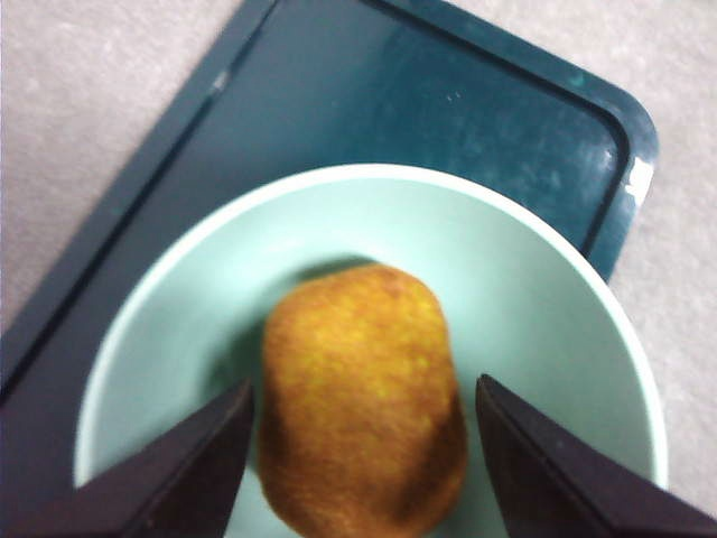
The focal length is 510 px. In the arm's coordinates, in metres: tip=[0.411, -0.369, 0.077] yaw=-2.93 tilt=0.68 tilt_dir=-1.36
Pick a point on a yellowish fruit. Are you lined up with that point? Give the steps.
Yellowish fruit: pixel (361, 397)
Going straight down, the gripper lands at: (371, 392)
Gap right in the picture ≈ -0.001 m
Gap up in the picture ≈ -0.002 m
Picture right, in the arm's axes = (cos(yaw), sin(yaw)) = (cos(-2.93), sin(-2.93)) = (-0.978, -0.210)
Picture up, in the arm's axes = (-sin(yaw), cos(yaw)) = (0.210, -0.978)
Move = gap right * picture right + gap up * picture up = -0.001 * (-0.978, -0.210) + (-0.002) * (0.210, -0.978) = (0.001, 0.002) m
New position = tip + move = (0.411, -0.369) + (0.001, 0.002) = (0.412, -0.367) m
Length of the move = sqrt(0.001^2 + 0.002^2) = 0.002 m
Lined up (within 0.02 m)? 0.002 < 0.02, so yes
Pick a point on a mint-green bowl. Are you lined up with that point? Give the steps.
Mint-green bowl: pixel (537, 290)
Going straight down, the gripper lands at: (371, 392)
Gap right in the picture ≈ 0.043 m
Gap up in the picture ≈ 0.025 m
Picture right, in the arm's axes = (cos(yaw), sin(yaw)) = (cos(-2.93), sin(-2.93)) = (-0.978, -0.210)
Picture up, in the arm's axes = (-sin(yaw), cos(yaw)) = (0.210, -0.978)
Move = gap right * picture right + gap up * picture up = 0.043 * (-0.978, -0.210) + 0.025 * (0.210, -0.978) = (-0.037, -0.033) m
New position = tip + move = (0.411, -0.369) + (-0.037, -0.033) = (0.374, -0.402) m
Length of the move = sqrt((-0.037)^2 + (-0.033)^2) = 0.050 m
Lined up (within 0.02 m)? 0.050 >= 0.02, so no
